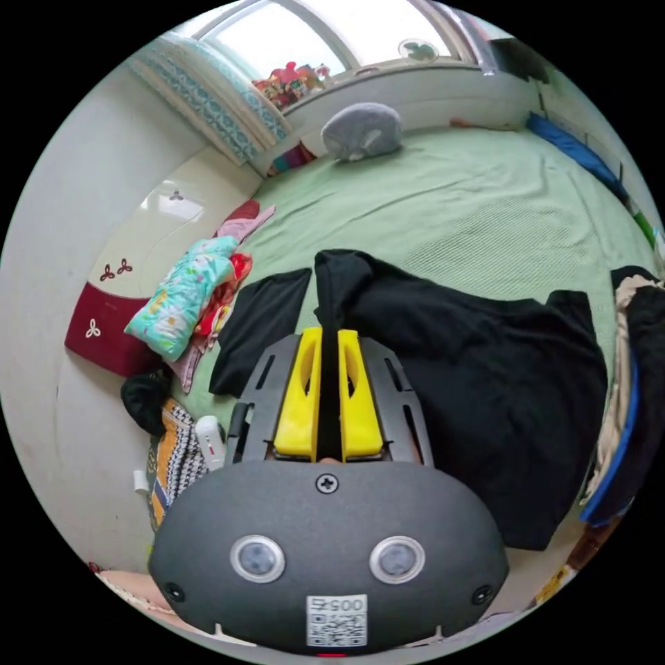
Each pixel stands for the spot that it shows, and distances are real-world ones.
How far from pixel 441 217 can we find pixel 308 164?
3.766 feet

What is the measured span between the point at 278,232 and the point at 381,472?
0.81 m

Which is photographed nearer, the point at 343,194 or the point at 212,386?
the point at 212,386

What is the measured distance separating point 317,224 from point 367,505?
2.158 ft

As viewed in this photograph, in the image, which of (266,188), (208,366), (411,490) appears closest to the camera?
(411,490)

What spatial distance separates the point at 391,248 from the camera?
0.38 m

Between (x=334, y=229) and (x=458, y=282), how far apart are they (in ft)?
1.22

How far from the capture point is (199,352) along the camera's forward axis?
22.57 inches

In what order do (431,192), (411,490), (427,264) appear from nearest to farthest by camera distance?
1. (411,490)
2. (427,264)
3. (431,192)

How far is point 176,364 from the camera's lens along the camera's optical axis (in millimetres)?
527

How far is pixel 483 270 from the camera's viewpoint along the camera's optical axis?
27.2 cm

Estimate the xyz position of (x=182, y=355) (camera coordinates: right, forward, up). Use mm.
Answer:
(-516, 533, -73)

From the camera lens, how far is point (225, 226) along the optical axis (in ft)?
2.65

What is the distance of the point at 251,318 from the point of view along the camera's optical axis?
0.46 m

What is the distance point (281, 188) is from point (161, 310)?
3.106ft

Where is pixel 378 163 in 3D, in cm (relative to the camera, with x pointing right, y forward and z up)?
(19.0, 62.8, 73.7)

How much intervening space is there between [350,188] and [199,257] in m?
0.61

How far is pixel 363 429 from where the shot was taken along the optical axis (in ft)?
0.21

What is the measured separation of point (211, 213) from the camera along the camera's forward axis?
0.85m

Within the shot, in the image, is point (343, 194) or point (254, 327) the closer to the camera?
point (254, 327)

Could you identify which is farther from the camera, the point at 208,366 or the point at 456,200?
the point at 208,366

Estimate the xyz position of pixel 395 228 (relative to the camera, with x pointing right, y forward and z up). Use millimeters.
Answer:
(145, 404, 250)

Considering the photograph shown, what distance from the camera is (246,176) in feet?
3.38
